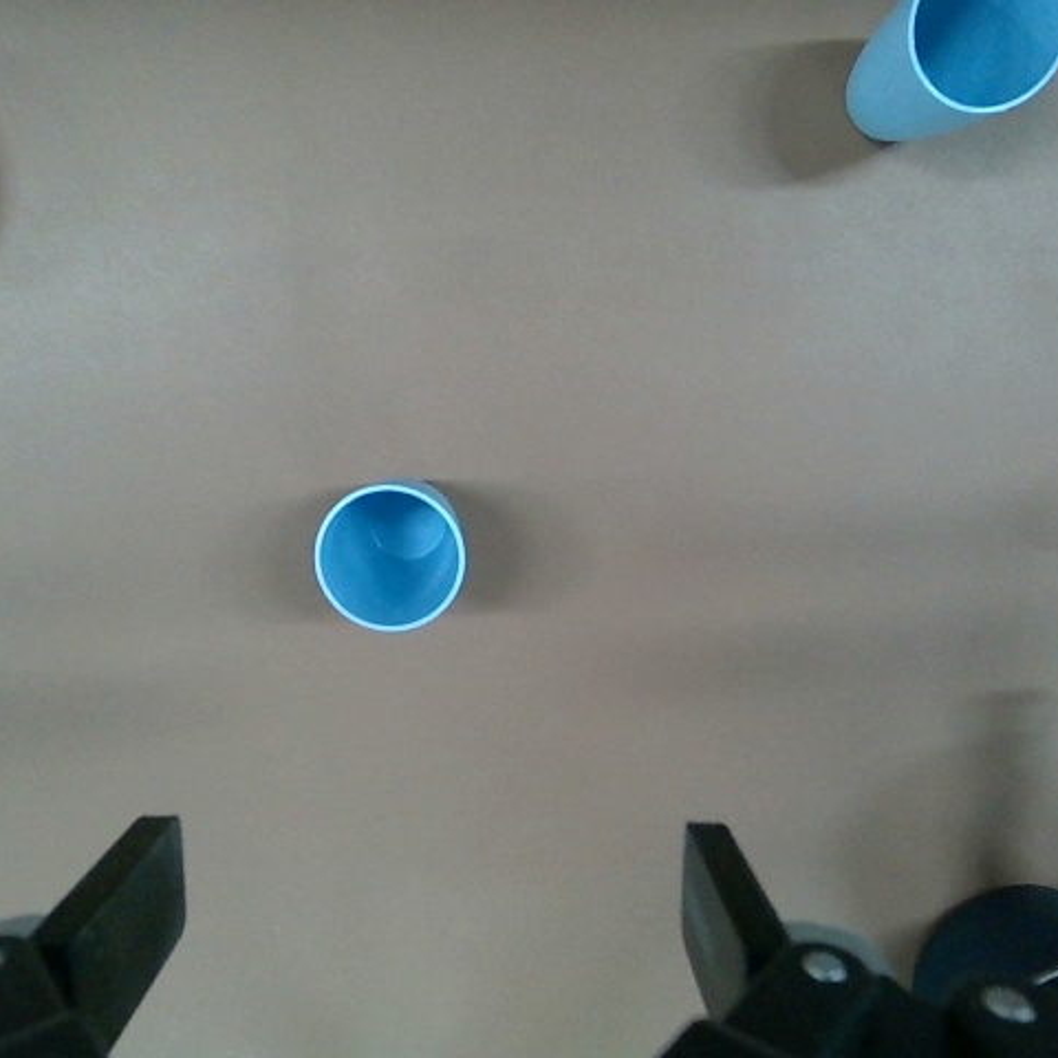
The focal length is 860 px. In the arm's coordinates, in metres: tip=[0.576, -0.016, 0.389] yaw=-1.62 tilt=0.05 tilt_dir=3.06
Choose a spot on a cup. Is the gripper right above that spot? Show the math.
Cup: pixel (391, 549)
Spot straight below the gripper: (475, 525)
Gap right in the image: about -0.053 m
Gap up in the image: about -0.015 m
Image right, in the arm's axes = (cos(yaw), sin(yaw)) = (cos(-1.62), sin(-1.62)) = (-0.049, -0.999)
Image up, in the arm's axes = (-sin(yaw), cos(yaw)) = (0.999, -0.049)
Move = gap right * image right + gap up * image up = -0.053 * (-0.049, -0.999) + (-0.015) * (0.999, -0.049) = (-0.012, 0.054) m
Goal = tip + move = (0.576, -0.016) + (-0.012, 0.054) = (0.564, 0.038) m
Length of the move = sqrt((-0.012)^2 + 0.054^2) = 0.055 m
Lined up (within 0.02 m)? 0.055 >= 0.02, so no
